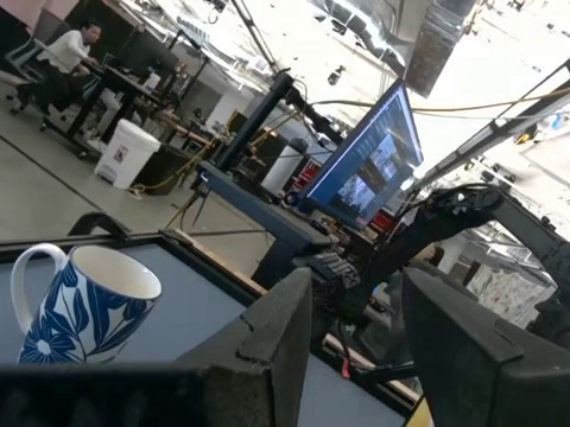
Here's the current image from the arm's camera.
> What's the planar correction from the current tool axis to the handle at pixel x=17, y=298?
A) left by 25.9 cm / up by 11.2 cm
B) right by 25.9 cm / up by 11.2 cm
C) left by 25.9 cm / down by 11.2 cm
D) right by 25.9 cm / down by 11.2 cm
C) left by 25.9 cm / down by 11.2 cm
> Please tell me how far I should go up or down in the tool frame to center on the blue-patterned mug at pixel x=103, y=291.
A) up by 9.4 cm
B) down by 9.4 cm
B) down by 9.4 cm
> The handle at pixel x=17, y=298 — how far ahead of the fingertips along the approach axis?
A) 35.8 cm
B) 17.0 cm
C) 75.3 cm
B) 17.0 cm
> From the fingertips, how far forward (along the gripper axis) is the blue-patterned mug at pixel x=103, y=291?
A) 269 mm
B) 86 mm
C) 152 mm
C) 152 mm
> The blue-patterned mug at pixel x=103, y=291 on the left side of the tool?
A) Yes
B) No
A) Yes
